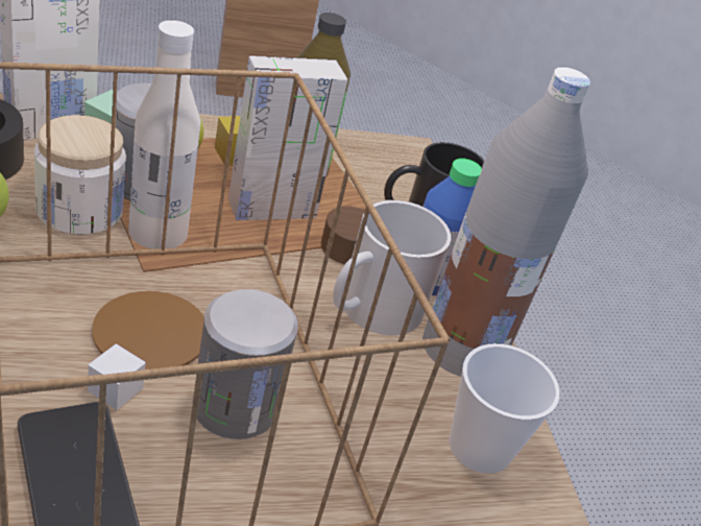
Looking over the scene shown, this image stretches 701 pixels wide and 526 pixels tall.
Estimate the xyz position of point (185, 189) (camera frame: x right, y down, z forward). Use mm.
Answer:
(-163, -73, 868)

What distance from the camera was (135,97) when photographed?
908 mm

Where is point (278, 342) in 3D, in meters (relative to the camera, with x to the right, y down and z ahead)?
(-0.056, 0.062, 0.675)

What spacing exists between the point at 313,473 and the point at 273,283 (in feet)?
0.782

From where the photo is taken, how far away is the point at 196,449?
722 mm

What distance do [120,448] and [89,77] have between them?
475mm

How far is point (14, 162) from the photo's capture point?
0.941 meters

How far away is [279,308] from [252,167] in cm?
26.2

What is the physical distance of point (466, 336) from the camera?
2.691 feet

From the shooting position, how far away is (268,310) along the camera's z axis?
0.701m

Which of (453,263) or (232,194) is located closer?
(453,263)

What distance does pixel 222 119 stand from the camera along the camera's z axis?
3.406ft

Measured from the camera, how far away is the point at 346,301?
85.9 centimetres

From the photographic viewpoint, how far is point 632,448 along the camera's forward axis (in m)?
2.123

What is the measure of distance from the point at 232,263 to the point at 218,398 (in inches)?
9.35

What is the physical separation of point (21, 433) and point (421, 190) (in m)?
0.500

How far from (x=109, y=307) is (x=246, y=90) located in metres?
0.260

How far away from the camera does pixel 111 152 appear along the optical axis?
2.619ft

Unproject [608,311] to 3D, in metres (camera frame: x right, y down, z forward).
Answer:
(0.764, 0.144, 2.535)
